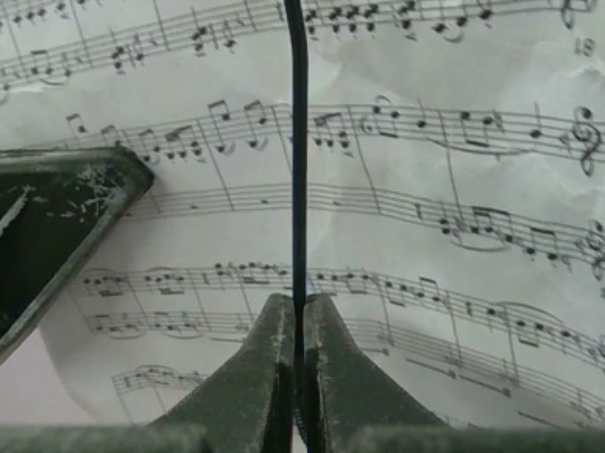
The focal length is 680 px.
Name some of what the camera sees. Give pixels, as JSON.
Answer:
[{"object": "thin black wire", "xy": [300, 86]}]

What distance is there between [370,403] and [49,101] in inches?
5.24

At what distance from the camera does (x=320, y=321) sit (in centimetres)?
12.3

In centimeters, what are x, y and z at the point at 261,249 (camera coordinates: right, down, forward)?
(-1.1, 0.6, 17.8)

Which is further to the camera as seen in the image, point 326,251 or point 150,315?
point 150,315

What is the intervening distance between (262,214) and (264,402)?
9.1 cm

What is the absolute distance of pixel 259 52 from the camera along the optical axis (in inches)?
6.11

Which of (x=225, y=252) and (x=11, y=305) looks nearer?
(x=225, y=252)

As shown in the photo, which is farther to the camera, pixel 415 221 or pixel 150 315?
pixel 150 315

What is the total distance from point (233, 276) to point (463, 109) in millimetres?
85

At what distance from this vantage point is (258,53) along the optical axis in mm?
156

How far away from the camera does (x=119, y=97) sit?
0.17 meters

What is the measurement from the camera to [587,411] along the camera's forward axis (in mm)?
133

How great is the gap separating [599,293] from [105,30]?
0.12 metres

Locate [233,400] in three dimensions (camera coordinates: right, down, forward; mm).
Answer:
(-9, 22, 86)

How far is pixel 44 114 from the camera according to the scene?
182mm

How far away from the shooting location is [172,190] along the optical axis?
18.0 cm

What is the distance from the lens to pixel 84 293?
21.0 centimetres
